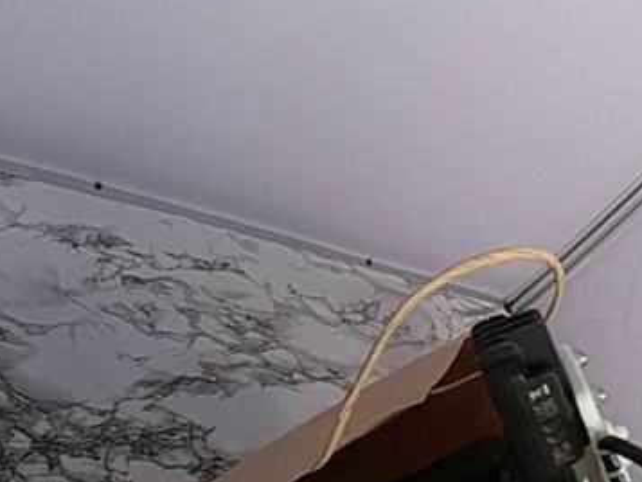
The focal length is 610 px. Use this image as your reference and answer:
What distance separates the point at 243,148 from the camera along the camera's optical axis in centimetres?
71.4

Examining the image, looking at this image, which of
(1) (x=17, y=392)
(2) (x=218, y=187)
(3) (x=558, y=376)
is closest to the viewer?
(3) (x=558, y=376)

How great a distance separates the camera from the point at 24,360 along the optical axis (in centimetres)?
47.3

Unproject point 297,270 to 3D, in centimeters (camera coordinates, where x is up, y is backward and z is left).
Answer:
(-3.8, -77.5, 3.0)

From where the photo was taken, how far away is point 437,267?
0.965 m

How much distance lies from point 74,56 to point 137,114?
100 mm

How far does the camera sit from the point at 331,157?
0.753 m

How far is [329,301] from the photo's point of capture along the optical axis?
770 millimetres

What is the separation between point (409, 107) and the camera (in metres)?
0.721

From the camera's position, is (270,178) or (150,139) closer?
(150,139)

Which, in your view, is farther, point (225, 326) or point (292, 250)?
point (292, 250)

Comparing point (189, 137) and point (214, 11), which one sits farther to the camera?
point (189, 137)

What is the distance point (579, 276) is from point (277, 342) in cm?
60.9

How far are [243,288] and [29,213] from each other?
0.256 m

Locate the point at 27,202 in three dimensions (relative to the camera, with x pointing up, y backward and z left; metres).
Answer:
(0.044, -0.594, 0.310)

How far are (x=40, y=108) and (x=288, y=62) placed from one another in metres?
0.276

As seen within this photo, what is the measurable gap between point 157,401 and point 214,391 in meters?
0.065

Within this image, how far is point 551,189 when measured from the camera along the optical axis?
893 millimetres

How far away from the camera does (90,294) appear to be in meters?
0.565

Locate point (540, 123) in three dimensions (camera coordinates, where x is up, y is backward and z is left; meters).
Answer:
(0.162, -0.785, -0.300)

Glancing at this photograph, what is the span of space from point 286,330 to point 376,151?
253mm

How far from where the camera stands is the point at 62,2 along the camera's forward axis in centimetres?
52.6

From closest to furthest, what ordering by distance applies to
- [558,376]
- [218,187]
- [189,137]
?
[558,376], [189,137], [218,187]
